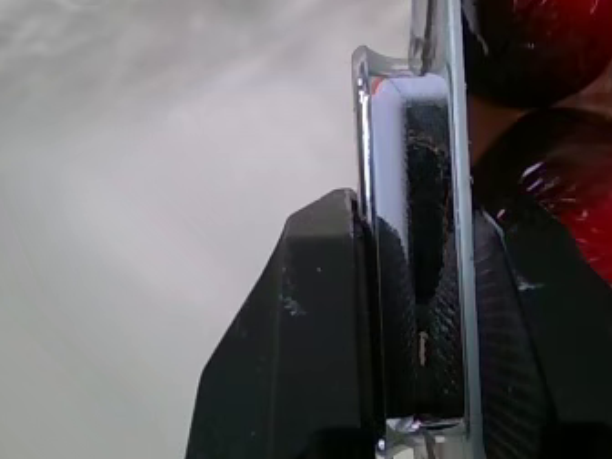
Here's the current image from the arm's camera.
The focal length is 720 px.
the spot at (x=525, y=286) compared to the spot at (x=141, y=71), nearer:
The spot at (x=525, y=286).
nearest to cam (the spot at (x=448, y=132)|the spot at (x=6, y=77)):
The spot at (x=448, y=132).
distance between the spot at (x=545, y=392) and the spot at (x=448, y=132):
3.0 cm.
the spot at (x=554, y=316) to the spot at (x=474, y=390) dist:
1.5 cm.
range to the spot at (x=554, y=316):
6.6 cm.
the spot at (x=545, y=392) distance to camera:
6.2 cm.
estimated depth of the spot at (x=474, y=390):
7.7 cm.
